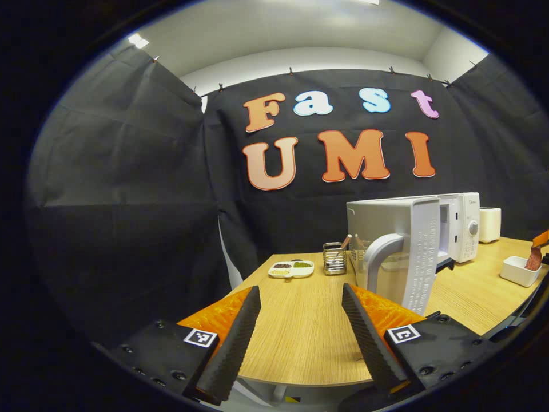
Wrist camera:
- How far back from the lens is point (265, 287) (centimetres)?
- 48.4 cm
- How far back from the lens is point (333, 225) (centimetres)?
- 91.6 cm
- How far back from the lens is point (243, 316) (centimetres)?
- 9.4 cm
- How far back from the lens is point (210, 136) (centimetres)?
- 106.6 cm
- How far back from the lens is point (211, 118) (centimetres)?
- 108.4 cm
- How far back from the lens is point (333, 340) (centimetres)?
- 20.9 cm
